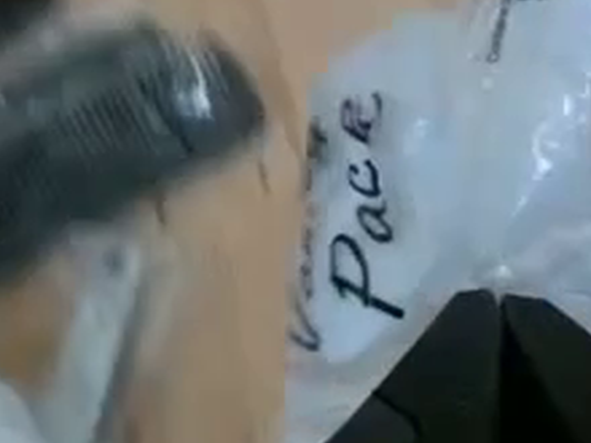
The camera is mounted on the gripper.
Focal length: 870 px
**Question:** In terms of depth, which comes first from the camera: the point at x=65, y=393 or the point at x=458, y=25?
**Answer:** the point at x=458, y=25

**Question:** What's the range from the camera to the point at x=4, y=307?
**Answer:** 220 millimeters

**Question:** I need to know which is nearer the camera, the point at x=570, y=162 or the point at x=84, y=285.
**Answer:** the point at x=570, y=162

